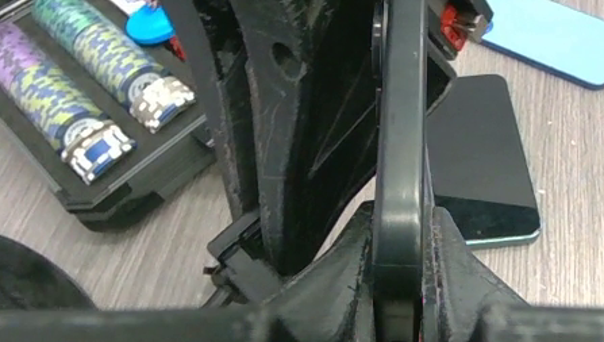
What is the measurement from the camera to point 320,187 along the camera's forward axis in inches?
6.64

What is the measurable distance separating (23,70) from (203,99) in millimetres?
331

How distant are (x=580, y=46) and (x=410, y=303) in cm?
42.6

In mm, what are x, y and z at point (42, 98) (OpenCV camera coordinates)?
(-173, -51, 432)

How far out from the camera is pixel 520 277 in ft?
1.182

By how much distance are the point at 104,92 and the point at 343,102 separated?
12.89 inches

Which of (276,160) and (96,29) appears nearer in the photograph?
(276,160)

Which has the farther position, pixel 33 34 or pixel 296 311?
pixel 33 34

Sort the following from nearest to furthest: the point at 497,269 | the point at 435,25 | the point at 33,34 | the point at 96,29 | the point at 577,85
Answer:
the point at 435,25, the point at 497,269, the point at 577,85, the point at 96,29, the point at 33,34

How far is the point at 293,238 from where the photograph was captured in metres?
0.171

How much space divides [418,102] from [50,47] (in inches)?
17.50

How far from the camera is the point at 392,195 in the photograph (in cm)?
8.9

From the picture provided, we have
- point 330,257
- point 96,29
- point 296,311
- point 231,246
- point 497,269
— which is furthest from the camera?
point 96,29

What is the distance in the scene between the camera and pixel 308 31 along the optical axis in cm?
12.3

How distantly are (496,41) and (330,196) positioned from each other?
346 mm

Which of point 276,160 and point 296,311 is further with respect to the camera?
point 276,160

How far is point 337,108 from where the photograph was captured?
0.158 meters

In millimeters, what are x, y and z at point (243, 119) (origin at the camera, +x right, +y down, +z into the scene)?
(-15, -14, 167)

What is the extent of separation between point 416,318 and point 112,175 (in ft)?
1.114

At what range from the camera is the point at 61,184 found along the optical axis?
41.0 cm

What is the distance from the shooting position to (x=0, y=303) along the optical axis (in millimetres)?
346

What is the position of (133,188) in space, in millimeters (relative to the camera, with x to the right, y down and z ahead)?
(-108, 11, 409)

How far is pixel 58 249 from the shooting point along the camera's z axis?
446mm
